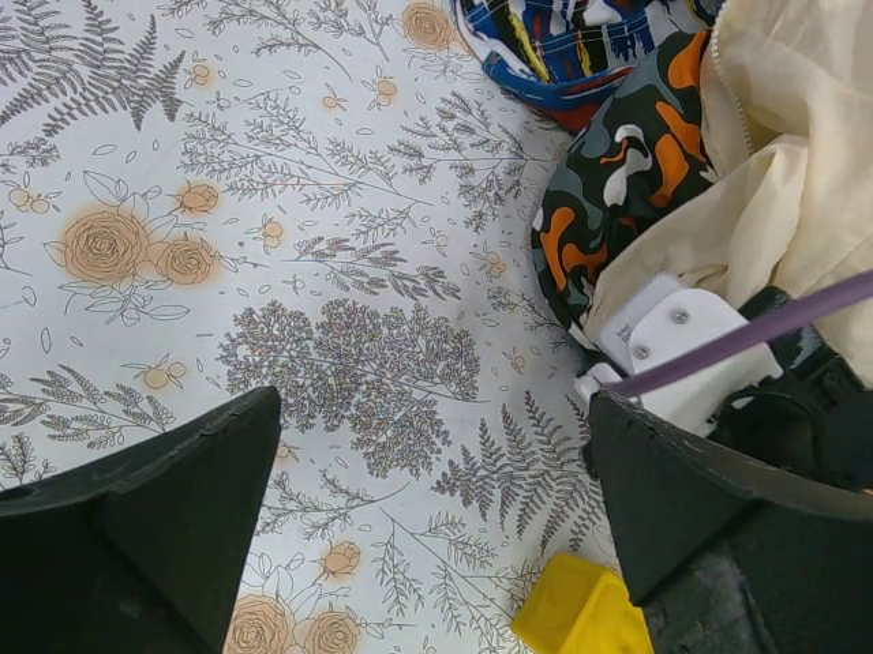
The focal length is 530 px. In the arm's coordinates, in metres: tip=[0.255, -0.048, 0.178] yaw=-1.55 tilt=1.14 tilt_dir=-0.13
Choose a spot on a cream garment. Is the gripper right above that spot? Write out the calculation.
Cream garment: at (783, 221)
Where the gripper would land: (341, 432)
Gap right in the image ≈ 0.153 m
Gap up in the image ≈ 0.082 m
Image right, in the arm's axes = (cos(yaw), sin(yaw)) = (cos(-1.55), sin(-1.55)) = (0.021, -1.000)
Image up, in the arm's axes = (-sin(yaw), cos(yaw)) = (1.000, 0.021)
Move = gap right * image right + gap up * image up = 0.153 * (0.021, -1.000) + 0.082 * (1.000, 0.021) = (0.085, -0.151) m
Goal = tip + move = (0.255, -0.048) + (0.085, -0.151) = (0.340, -0.199) m
Distance to move = sqrt(0.085^2 + (-0.151)^2) = 0.173 m
Lined up (within 0.02 m)? 0.173 >= 0.02, so no
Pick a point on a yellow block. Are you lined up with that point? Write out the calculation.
Yellow block: at (577, 612)
Where the gripper would land: (341, 432)
Gap right in the image ≈ 0.121 m
Gap up in the image ≈ -0.091 m
Image right, in the arm's axes = (cos(yaw), sin(yaw)) = (cos(-1.55), sin(-1.55)) = (0.021, -1.000)
Image up, in the arm's axes = (-sin(yaw), cos(yaw)) = (1.000, 0.021)
Move = gap right * image right + gap up * image up = 0.121 * (0.021, -1.000) + (-0.091) * (1.000, 0.021) = (-0.088, -0.123) m
Goal = tip + move = (0.255, -0.048) + (-0.088, -0.123) = (0.167, -0.171) m
Distance to move = sqrt((-0.088)^2 + (-0.123)^2) = 0.151 m
Lined up (within 0.02 m)? 0.151 >= 0.02, so no
